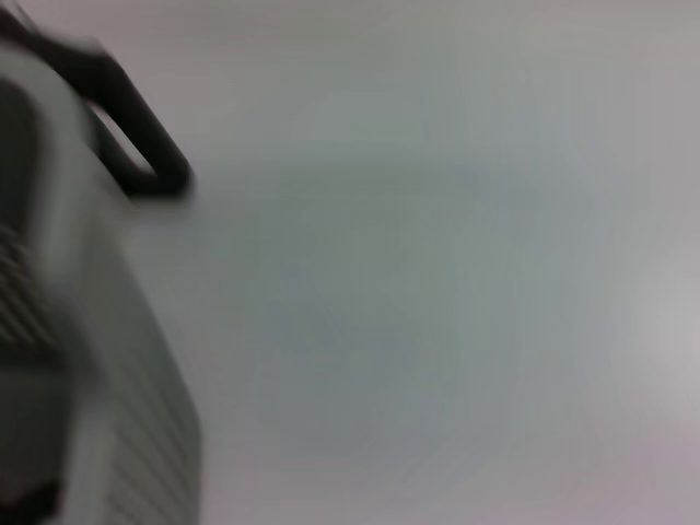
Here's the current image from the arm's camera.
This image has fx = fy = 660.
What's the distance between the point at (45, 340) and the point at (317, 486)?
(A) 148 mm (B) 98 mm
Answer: A
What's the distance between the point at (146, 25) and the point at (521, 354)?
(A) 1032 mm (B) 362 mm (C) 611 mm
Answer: B
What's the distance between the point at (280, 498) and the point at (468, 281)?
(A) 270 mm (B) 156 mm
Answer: B
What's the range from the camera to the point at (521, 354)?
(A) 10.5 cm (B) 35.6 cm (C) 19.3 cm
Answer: B
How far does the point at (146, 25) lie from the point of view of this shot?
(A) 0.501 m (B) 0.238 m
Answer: A
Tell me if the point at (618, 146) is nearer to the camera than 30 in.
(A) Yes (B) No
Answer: A
